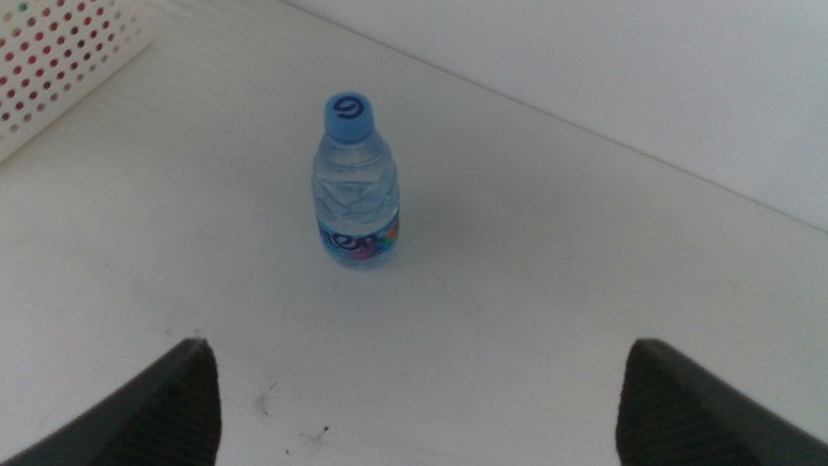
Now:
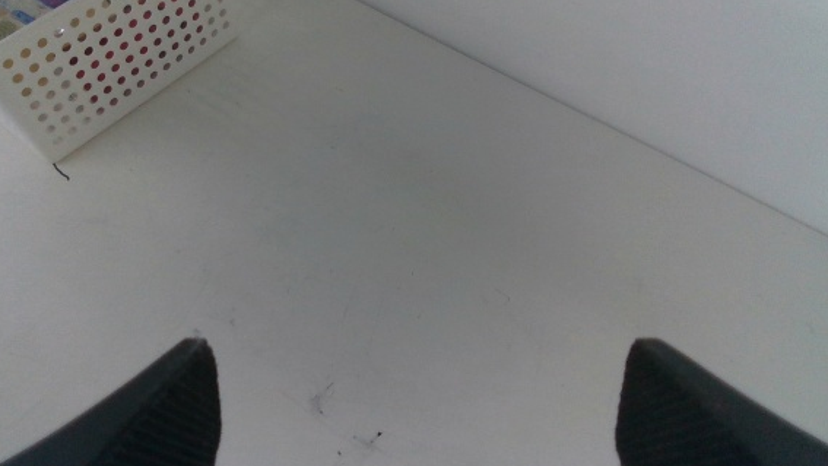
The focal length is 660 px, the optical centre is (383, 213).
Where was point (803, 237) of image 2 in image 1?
[718, 198]
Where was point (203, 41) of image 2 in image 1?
[116, 49]
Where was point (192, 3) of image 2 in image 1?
[100, 11]
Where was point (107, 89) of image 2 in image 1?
[19, 106]
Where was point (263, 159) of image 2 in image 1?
[189, 165]
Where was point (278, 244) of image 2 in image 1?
[210, 249]
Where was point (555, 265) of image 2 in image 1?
[487, 245]
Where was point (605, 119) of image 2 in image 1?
[525, 99]
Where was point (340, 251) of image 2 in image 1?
[275, 251]
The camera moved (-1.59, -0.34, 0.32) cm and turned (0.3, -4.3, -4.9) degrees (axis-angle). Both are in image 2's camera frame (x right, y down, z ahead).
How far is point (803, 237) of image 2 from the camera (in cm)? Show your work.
In image 1: (718, 198)
Lens distortion: small
Corrected for the turn = (718, 198) rotated by (-0.3, 4.3, 4.9) degrees = (783, 233)
Disparity in x = 783 - 803 = -20 px
Pixels from centre = 783 - 383 = 400 px
Depth = (focal length · move right - pixels from centre · move ahead) / disparity = (660 · (-1.59) - 400 · 0.32) / (-20) = (-1049.4 - 128) / (-20) = -1177.4 / (-20) = 58.9 cm
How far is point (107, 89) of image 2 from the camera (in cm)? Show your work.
In image 1: (19, 106)
Lens distortion: small
Corrected for the turn = (19, 106) rotated by (-0.3, 4.3, 4.9) degrees = (91, 86)
Disparity in x = 91 - 107 = -16 px
Pixels from centre = 91 - 383 = -292 px
Depth = (focal length · move right - pixels from centre · move ahead) / disparity = (660 · (-1.59) - (-292) · 0.32) / (-16) = (-1049.4 - (-93.44)) / (-16) = -955.96 / (-16) = 59.7 cm
